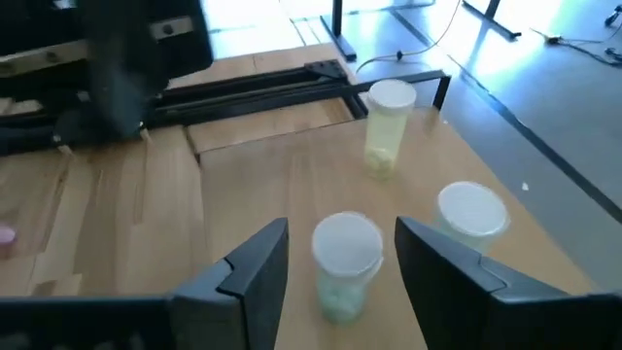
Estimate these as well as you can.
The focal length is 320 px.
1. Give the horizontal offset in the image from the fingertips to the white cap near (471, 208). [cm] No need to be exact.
5 centimeters to the right to line up with the white cap near (471, 208).
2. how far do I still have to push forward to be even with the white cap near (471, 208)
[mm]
19 millimeters forward.
